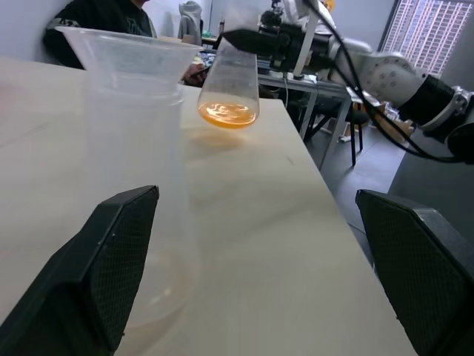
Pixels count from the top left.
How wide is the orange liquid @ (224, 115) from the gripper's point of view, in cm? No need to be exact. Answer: ~4 centimeters
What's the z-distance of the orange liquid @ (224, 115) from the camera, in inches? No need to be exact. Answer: ~17 inches
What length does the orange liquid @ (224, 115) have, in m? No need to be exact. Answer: ~0.09 meters
